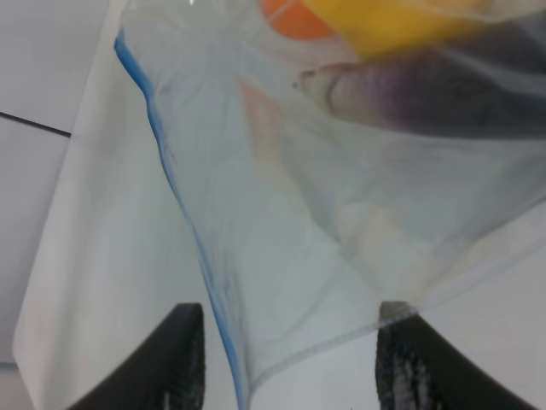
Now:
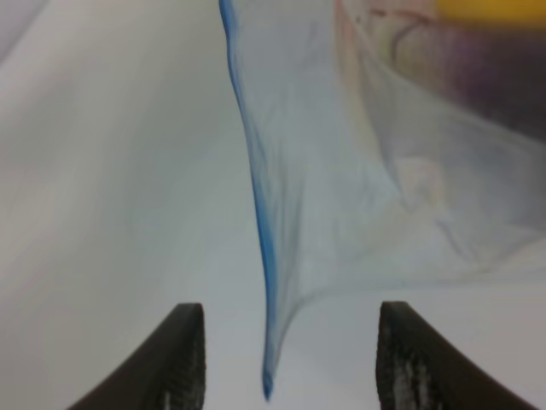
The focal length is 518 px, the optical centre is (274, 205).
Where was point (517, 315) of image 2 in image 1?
[534, 305]
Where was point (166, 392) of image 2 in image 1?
on the gripper
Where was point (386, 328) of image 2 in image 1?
on the gripper
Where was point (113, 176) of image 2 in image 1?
[158, 297]
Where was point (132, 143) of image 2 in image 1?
[164, 262]
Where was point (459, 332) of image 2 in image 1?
[490, 340]
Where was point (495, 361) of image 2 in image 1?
[532, 358]
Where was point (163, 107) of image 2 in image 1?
[178, 220]
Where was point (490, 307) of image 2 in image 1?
[508, 305]
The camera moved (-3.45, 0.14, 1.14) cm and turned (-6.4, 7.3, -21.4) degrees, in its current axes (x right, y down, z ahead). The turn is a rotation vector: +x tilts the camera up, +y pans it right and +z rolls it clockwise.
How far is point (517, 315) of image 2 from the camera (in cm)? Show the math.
Match in image 1: (534, 305)
Lens distortion: small
Corrected for the turn = (534, 305) rotated by (6.4, -7.3, 21.4) degrees = (413, 314)
Parallax in x = 413 - 517 = -104 px
Pixels from centre = 413 - 274 = 139 px
Depth = (focal length × move right - pixels from centre × move ahead) / parallax = (518 × (-3.45) - 139 × 1.14) / (-104) = (-1787.1 - 158.46) / (-104) = -1945.56 / (-104) = 18.7 cm
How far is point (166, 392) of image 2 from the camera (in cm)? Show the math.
Match in image 1: it moves with the camera, so can't triangulate
Depth by eye ≈ 9.5 cm
